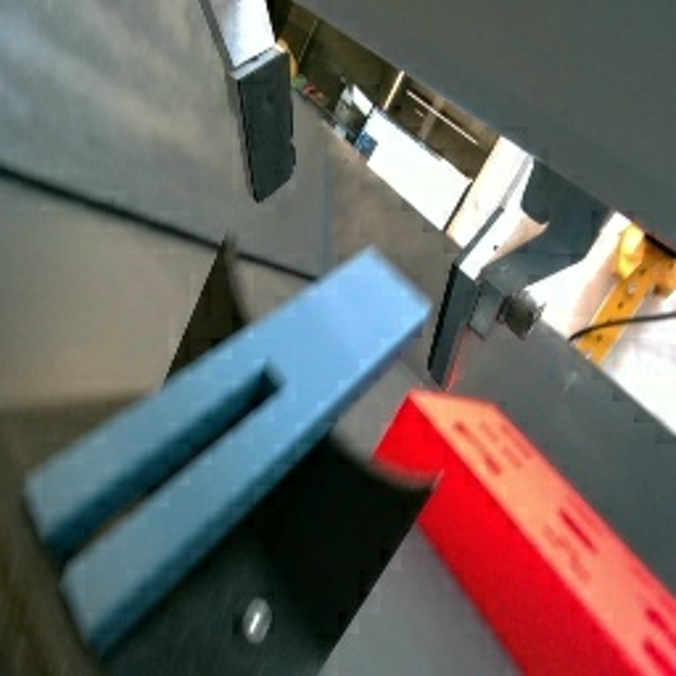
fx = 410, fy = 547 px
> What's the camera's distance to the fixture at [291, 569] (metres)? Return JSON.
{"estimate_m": 0.16}
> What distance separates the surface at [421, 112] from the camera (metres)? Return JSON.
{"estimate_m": 3.06}
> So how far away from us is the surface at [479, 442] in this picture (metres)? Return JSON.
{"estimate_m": 0.32}
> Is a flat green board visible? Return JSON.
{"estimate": false}
